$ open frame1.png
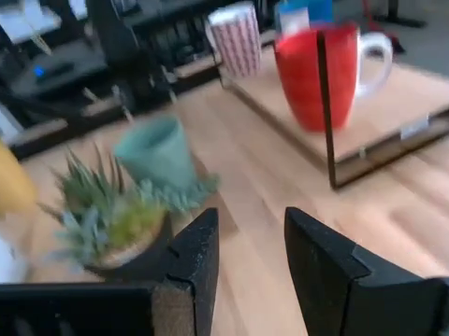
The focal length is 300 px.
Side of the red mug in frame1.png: right.
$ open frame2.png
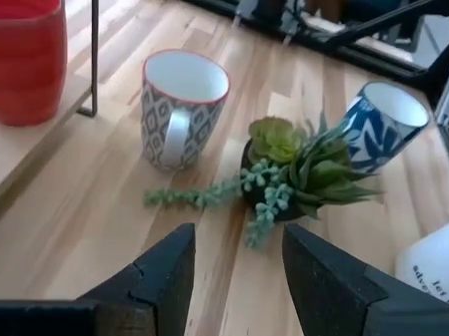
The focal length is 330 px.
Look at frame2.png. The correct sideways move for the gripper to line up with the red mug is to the left.
